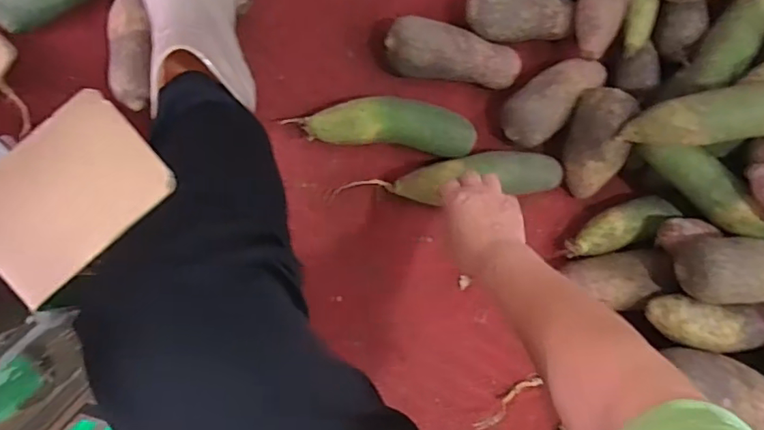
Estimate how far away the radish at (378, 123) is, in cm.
63.9
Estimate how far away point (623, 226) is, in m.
0.651
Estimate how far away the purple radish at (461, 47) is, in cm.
66.1
